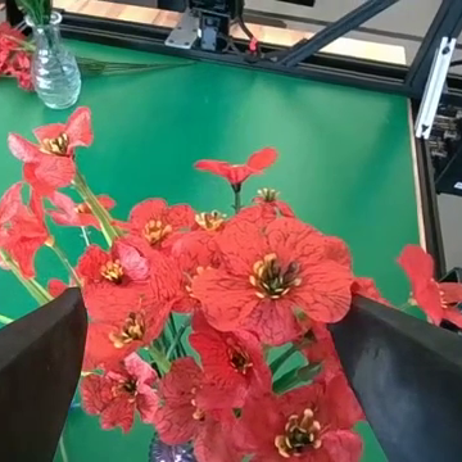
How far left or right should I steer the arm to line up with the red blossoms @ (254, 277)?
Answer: Right by 10mm.
